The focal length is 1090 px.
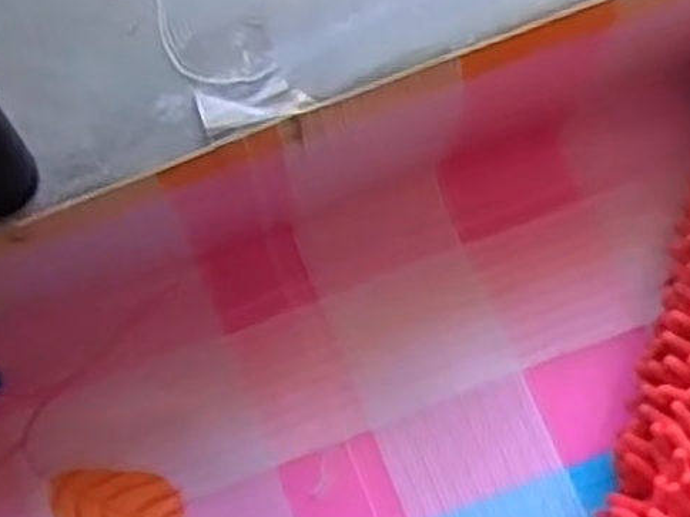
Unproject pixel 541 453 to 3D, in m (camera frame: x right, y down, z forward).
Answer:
(0.108, 0.108, 0.602)

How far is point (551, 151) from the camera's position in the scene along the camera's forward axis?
0.655 meters

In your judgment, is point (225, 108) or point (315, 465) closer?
point (225, 108)

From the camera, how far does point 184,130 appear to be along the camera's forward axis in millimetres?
482

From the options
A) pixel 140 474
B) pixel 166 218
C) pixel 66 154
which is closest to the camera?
pixel 66 154

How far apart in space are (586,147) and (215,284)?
23.4 cm

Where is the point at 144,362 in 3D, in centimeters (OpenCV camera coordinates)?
(-11.4, 5.9, 61.0)

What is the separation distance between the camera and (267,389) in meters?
0.610

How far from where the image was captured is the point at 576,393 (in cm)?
61.6

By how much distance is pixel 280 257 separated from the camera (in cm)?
61.7

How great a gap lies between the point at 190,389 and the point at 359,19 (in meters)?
0.231

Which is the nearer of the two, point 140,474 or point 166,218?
point 166,218

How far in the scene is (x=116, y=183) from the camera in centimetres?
47.1

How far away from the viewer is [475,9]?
0.510 meters

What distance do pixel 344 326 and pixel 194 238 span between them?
10.7cm

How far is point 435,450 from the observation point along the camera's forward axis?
23.82 inches

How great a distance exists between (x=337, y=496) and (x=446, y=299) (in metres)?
0.129

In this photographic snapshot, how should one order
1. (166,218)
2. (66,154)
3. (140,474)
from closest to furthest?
(66,154)
(166,218)
(140,474)

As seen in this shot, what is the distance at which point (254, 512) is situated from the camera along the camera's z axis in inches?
23.39

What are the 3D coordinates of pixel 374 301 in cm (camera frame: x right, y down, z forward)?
(1.7, 2.5, 62.4)

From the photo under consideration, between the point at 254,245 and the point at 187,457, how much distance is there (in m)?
0.125

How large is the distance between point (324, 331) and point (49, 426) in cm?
16.4

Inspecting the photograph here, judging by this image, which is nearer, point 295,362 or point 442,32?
point 442,32
